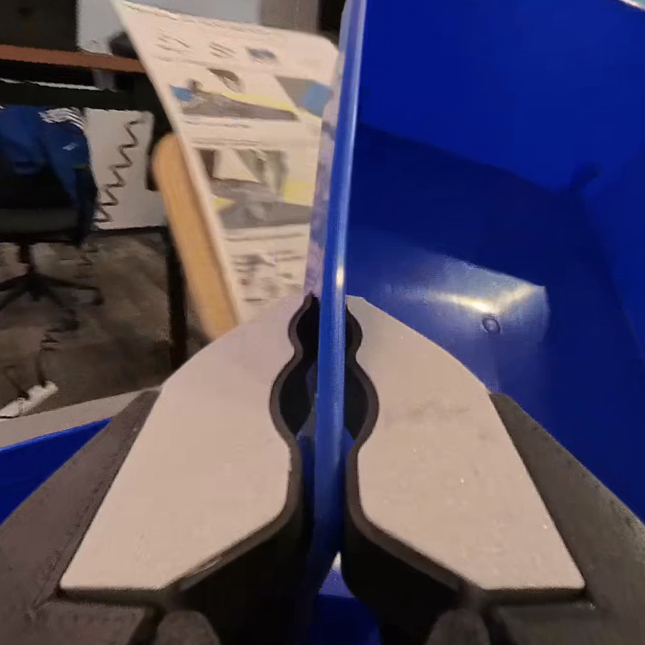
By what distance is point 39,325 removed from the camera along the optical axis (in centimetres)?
271.3

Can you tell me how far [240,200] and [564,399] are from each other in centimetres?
32.9

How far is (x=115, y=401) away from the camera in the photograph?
2.133ft

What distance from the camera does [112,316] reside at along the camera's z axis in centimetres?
289.7

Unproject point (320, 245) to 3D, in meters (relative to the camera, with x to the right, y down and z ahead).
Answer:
(0.000, -0.020, 0.141)

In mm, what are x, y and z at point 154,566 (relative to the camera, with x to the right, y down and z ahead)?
(-21, 31, 64)

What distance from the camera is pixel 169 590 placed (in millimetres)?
62

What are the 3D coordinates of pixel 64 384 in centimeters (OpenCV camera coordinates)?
(-106.5, 26.1, 216.3)

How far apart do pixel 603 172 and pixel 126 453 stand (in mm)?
340

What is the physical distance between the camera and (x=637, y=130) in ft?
1.010

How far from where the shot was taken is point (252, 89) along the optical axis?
1.826ft

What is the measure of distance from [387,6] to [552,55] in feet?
0.308

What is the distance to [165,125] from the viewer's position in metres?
2.167

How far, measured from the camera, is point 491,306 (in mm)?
262

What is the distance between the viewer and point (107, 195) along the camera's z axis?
445.7 centimetres
